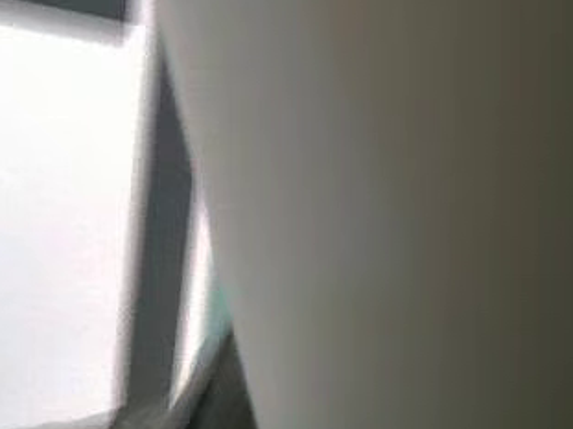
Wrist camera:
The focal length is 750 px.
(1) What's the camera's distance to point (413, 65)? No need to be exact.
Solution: around 5 centimetres
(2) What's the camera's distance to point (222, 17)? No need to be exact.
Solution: around 5 centimetres
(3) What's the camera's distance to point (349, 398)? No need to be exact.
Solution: around 6 centimetres
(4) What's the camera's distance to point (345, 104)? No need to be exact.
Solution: around 5 centimetres
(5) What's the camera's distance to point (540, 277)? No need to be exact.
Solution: around 5 centimetres
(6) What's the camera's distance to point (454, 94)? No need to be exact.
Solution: around 5 centimetres
